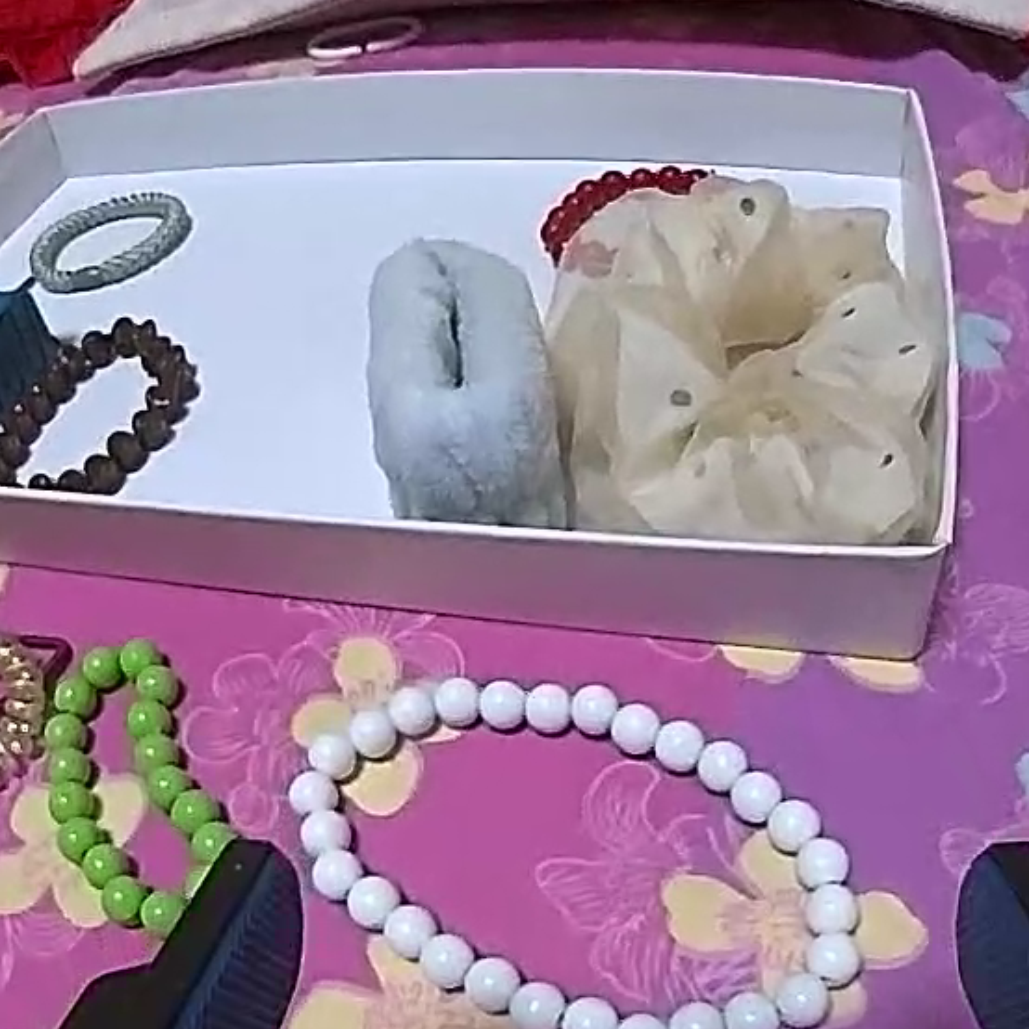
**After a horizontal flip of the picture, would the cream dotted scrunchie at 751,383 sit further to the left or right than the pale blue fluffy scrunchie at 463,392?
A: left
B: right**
A

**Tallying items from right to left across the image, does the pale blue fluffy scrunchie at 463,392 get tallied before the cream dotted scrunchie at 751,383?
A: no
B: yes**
A

